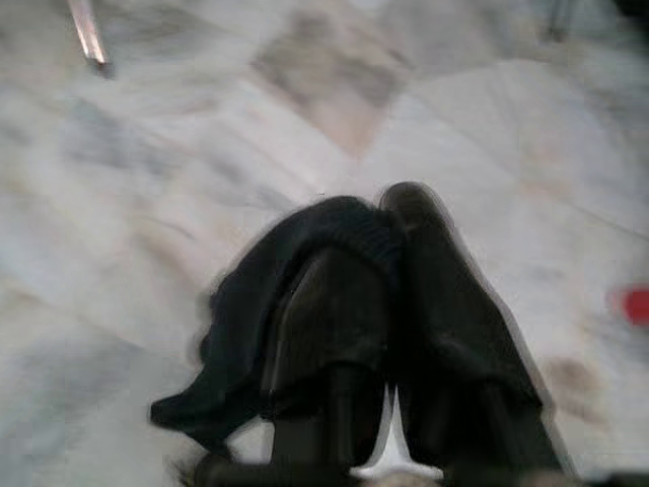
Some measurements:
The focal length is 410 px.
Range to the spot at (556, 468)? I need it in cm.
6.9 cm
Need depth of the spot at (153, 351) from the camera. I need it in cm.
63.8 cm
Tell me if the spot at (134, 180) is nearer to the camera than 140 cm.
yes
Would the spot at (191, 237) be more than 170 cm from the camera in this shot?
no
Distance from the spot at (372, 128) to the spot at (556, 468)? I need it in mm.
821 mm
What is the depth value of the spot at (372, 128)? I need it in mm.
844 mm
